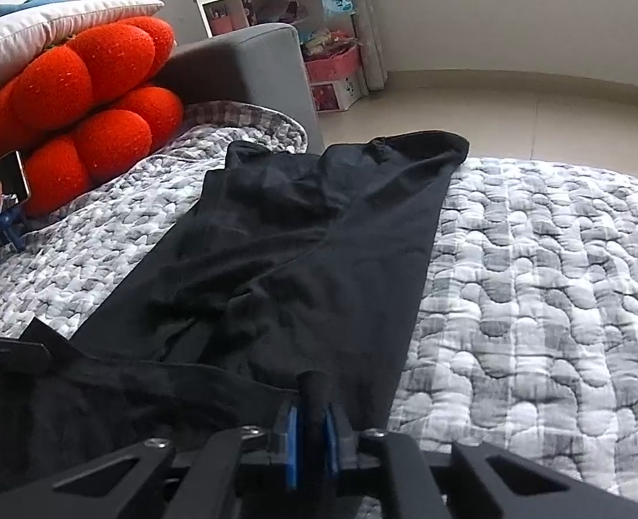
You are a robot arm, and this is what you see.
the depth at the grey quilted bed at (564, 299)? Round it.
Close to 21 centimetres.
Where along the depth axis is the long black garment at (304, 245), counting from the camera? Round it.
Looks like 29 centimetres.
Find the distance between the surface at (326, 9) and the camera. Round it.
About 161 centimetres.
distance from camera to the surface at (52, 105)? Round it.
The camera is 52 centimetres from the surface at (52, 105).
What is the distance between the camera and the surface at (417, 260)? Round it.
Close to 25 centimetres.
i need the depth for the surface at (55, 85)
Round it.
The camera is 51 centimetres from the surface at (55, 85).
Distance from the grey quilted bed at (564, 299) to the long black garment at (304, 245)? Round it.
Just about 17 centimetres.
